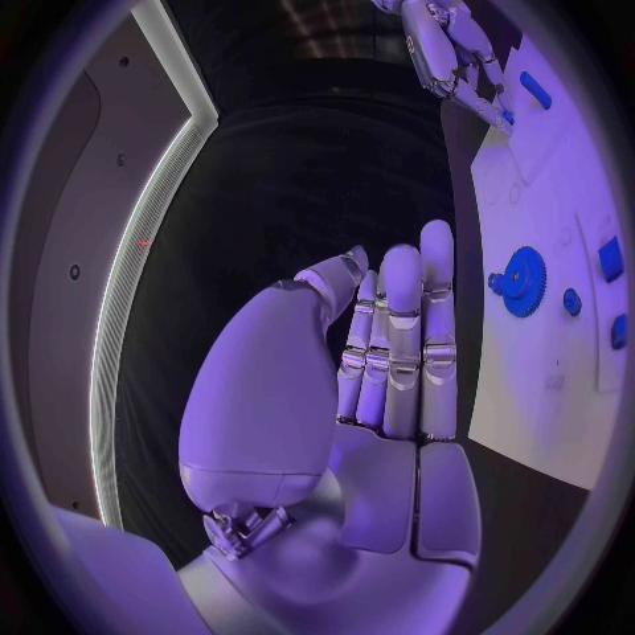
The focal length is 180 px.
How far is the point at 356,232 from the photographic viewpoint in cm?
64.5

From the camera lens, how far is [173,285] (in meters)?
0.77

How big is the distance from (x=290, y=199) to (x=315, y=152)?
253 mm

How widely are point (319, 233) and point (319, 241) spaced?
0.094 feet

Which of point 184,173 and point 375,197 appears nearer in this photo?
point 375,197

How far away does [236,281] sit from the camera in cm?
70.2

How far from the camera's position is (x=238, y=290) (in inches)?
27.28

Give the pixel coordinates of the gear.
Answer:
(525, 278)

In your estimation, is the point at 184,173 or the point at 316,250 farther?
the point at 184,173

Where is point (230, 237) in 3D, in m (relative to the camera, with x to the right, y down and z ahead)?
(-0.416, -0.302, 0.743)

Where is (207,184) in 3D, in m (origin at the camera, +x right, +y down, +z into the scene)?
(-0.688, -0.651, 0.848)

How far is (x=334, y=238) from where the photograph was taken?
65.5cm

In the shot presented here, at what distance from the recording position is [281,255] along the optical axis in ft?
2.23

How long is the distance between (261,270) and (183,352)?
19.59 inches

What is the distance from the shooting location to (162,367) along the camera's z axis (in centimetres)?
70.8

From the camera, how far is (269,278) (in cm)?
67.4

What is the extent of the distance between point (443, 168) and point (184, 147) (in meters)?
1.63
